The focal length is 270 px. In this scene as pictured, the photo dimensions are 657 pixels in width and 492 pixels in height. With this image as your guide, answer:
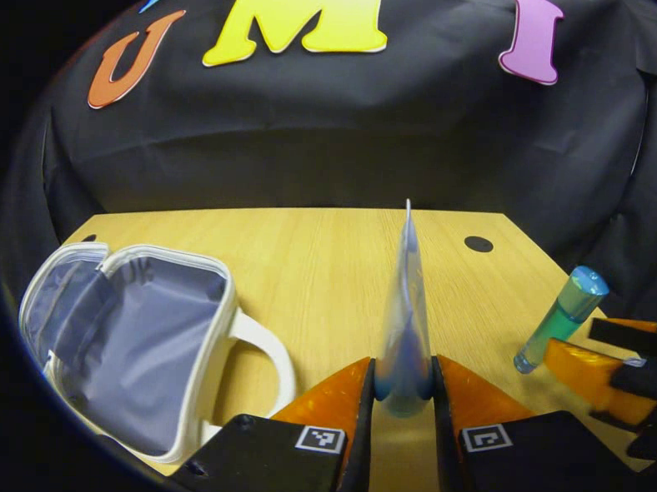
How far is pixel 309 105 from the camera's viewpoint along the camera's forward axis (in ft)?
1.278

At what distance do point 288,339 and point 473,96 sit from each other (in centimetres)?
50.3

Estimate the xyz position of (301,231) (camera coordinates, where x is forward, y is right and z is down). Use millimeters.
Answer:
(448, -46, -27)

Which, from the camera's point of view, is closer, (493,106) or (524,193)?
(493,106)

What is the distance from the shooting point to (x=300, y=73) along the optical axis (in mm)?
357

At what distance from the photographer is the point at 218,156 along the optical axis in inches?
17.81

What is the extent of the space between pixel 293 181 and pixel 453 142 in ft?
0.999

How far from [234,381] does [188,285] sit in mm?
144

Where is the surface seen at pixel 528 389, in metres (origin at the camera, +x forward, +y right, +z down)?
(0.173, 0.185, 0.169)

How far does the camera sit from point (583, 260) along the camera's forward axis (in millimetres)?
466

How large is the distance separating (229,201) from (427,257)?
39.4 centimetres

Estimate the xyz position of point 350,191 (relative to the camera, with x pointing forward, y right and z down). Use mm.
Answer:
(493, 39, -116)

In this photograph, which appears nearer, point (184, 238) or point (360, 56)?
point (360, 56)

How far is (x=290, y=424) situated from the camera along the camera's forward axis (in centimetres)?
7.0

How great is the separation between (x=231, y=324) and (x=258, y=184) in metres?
0.336

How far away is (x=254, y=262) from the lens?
0.378 metres

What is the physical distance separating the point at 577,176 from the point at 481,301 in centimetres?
43.0

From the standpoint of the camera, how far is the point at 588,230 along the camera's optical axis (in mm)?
418

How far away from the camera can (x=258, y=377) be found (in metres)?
0.219

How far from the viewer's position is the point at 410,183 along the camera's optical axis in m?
0.474
